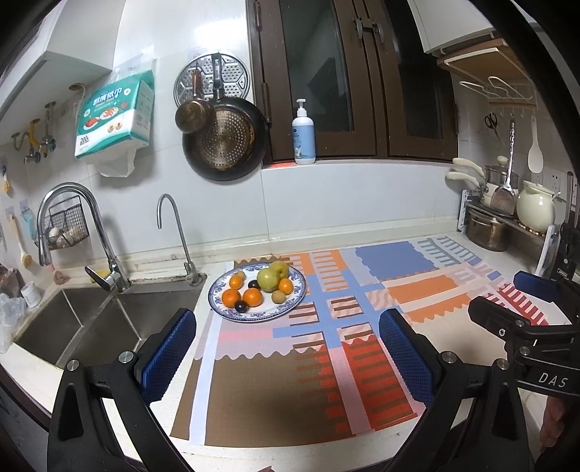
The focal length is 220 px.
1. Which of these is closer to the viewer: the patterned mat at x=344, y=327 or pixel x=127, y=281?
patterned mat at x=344, y=327
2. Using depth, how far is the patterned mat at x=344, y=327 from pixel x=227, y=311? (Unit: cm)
23.0
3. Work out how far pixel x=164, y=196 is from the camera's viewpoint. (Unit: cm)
42.7
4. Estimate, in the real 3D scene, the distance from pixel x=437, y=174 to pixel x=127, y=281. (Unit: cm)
109.3
